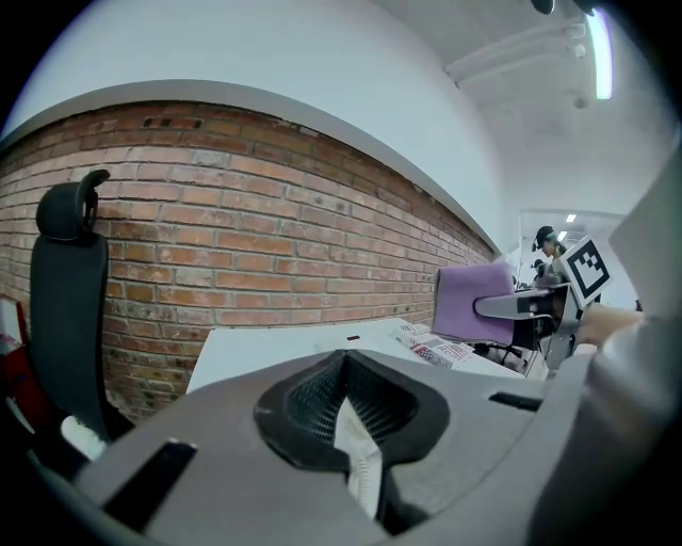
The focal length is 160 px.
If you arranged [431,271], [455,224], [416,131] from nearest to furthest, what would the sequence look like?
1. [416,131]
2. [431,271]
3. [455,224]

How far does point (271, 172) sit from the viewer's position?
434 mm

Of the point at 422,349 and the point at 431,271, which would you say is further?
the point at 431,271

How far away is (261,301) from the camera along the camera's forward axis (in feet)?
1.569

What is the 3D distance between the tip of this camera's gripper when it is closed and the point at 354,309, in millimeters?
569

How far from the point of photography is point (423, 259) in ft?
2.872

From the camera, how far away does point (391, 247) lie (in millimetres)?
729

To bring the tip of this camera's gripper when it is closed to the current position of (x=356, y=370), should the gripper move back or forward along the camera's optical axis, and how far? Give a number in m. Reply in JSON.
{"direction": "back", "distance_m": 0.019}

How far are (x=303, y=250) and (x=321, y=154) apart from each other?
355 millimetres

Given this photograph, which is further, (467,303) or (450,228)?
(450,228)

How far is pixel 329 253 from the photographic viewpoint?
1.889 ft

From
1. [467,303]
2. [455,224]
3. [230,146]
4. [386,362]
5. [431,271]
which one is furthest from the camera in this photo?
[455,224]

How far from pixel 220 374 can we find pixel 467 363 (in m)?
0.679

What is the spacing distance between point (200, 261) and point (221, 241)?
84 mm

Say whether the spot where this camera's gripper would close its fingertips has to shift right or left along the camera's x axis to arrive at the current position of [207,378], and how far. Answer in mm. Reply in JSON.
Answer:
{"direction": "left", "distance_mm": 279}

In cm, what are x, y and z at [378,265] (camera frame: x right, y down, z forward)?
(16.2, -3.1, 70.3)

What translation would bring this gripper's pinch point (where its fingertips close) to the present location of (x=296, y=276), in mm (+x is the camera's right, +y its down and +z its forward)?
(-160, -37, 417)

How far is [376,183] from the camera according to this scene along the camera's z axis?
63.6 centimetres

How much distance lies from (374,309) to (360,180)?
565 millimetres

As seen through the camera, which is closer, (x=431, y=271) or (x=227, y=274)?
(x=227, y=274)

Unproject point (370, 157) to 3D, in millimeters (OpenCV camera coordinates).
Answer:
(120, -491, 599)

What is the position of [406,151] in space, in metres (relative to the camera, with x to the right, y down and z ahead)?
(0.248, -0.464, 0.514)

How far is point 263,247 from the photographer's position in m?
0.461

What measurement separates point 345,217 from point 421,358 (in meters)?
0.553

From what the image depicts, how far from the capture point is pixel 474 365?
38.7 cm

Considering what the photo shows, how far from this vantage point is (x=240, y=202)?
0.406 metres

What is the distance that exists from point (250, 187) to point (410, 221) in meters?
0.726
